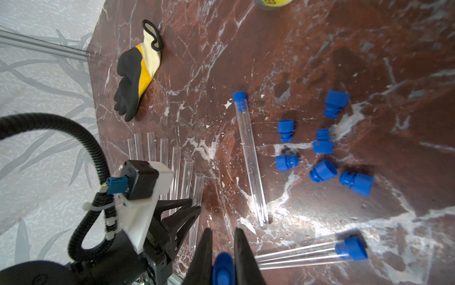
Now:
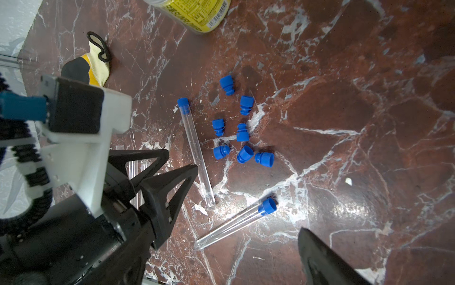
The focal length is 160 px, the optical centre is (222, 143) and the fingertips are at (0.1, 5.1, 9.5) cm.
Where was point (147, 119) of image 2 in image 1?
[195, 113]
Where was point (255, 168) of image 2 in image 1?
[336, 192]
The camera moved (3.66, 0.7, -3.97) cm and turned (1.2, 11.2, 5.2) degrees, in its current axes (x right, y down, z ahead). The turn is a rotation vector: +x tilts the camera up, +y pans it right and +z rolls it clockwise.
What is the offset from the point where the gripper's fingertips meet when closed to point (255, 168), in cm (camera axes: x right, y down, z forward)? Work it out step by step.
Match in image 1: (336, 192)
Lens distortion: small
With the camera's turn undone = (336, 192) rotated by (-1.2, -11.2, -5.2) degrees = (298, 182)
Disparity in x = 298 − 255 = 43 px
Pixels from centre = 298 − 222 = 76 px
Depth = (focal length × move right − pixels from centre × move ahead) / disparity = (160 × 3.66 − 76 × (-3.97)) / 43 = (585.6 − (-301.72)) / 43 = 887.32 / 43 = 20.6 cm
Right of the camera = (x − centre x) × depth / focal length = (255 − 222) × 20.6 / 160 = 4.2 cm
Down from the camera = (y − centre y) × depth / focal length = (168 − 143) × 20.6 / 160 = 3.2 cm
Offset = (right, down, depth) − fingertips = (4.2, 3.2, 20.6) − (0.1, 5.1, 9.5) = (4.1, -1.9, 11.1) cm
Between the fingers? no
